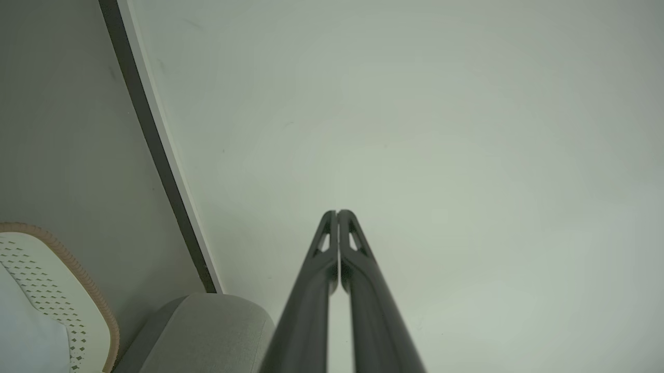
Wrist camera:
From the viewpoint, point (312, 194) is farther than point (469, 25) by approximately 0.22 meters.
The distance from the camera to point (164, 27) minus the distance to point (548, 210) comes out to -0.20 meters.
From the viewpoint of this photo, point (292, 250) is 0.83 meters away.
